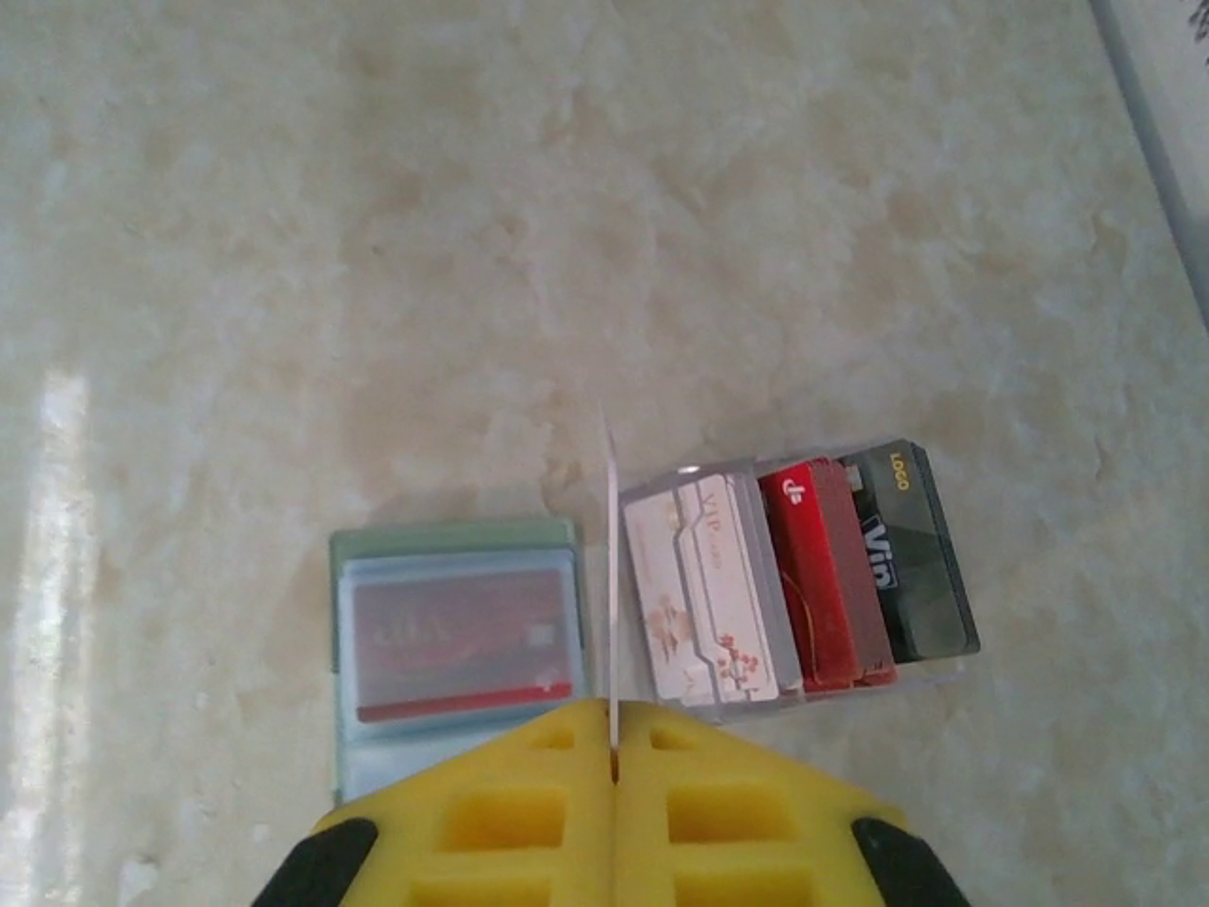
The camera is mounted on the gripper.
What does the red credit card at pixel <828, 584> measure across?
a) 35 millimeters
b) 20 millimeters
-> a)
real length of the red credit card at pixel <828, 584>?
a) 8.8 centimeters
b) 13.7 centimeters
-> a)
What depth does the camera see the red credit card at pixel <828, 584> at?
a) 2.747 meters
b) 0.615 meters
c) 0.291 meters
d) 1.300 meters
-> c)
